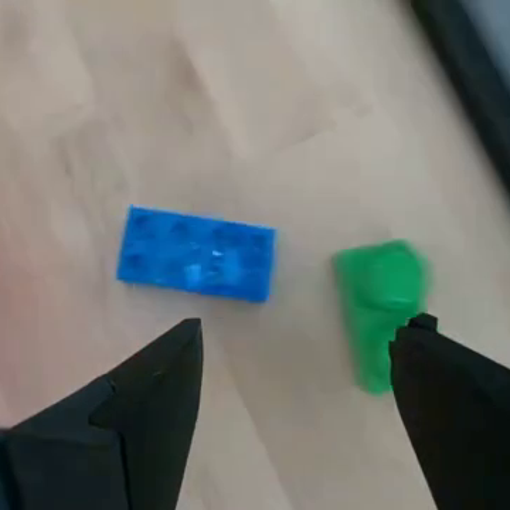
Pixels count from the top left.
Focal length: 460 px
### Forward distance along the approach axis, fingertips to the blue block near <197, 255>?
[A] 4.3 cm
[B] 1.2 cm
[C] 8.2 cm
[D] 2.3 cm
C

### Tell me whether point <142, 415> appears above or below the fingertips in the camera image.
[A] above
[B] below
B

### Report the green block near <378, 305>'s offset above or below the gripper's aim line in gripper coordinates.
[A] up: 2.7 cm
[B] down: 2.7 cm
B

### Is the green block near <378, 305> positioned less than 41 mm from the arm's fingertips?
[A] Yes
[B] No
B

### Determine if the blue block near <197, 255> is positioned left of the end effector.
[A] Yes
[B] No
A

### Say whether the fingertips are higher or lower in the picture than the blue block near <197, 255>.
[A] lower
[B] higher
A

